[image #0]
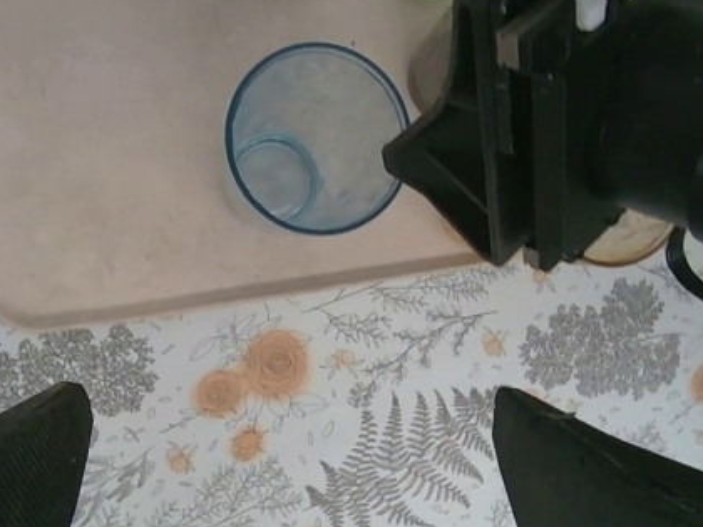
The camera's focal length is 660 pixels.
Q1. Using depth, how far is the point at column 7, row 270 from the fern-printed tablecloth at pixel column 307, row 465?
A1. That's roughly 22.8 cm.

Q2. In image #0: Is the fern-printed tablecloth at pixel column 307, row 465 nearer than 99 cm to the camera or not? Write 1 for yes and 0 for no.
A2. 1

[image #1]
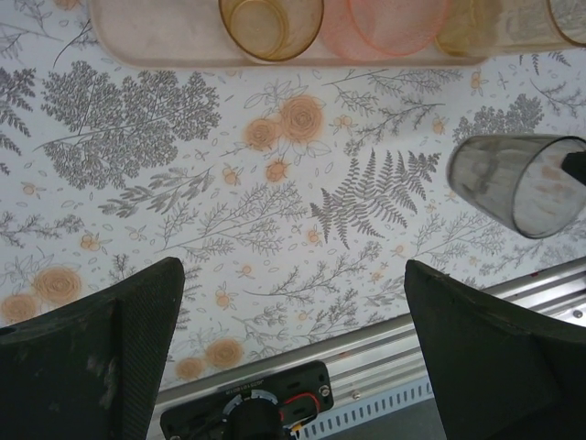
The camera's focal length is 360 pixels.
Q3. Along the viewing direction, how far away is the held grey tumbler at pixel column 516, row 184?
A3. Estimated at 23.9 cm.

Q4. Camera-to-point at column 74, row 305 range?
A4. Its depth is about 9.3 cm.

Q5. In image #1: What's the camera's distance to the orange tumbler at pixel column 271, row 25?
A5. Estimated at 31.6 cm.

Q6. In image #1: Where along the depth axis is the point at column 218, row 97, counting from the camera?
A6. It's roughly 32.7 cm from the lens.

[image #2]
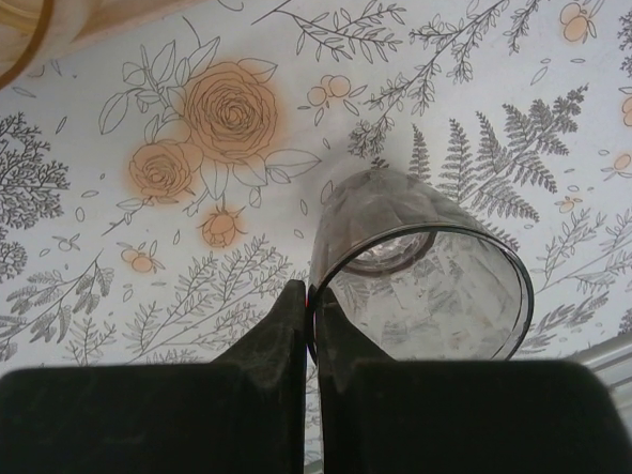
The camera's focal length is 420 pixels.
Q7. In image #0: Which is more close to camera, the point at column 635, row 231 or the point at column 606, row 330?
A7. The point at column 635, row 231 is closest.

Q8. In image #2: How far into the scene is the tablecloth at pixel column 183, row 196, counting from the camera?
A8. Estimated at 19.6 cm.

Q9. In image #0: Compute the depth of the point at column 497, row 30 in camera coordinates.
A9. I'd estimate 18.2 cm.

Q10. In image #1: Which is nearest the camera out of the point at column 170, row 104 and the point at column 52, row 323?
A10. The point at column 52, row 323 is the nearer one.

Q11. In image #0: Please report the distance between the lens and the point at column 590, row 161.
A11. Its depth is about 20.1 cm.

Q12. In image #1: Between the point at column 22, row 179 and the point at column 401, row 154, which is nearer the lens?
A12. The point at column 22, row 179 is closest.

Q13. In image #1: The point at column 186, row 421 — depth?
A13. Its depth is about 40.5 cm.

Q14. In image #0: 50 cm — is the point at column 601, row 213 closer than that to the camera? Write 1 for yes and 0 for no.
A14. 1

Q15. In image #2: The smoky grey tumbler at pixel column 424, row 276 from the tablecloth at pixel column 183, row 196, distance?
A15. Best guess: 11.8 cm.

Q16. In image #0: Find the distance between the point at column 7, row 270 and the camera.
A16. The camera is 37.8 cm from the point at column 7, row 270.

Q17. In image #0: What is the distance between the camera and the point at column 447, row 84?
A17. Estimated at 21.6 cm.

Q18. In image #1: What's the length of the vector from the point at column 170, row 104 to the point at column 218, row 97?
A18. About 4.3 cm.

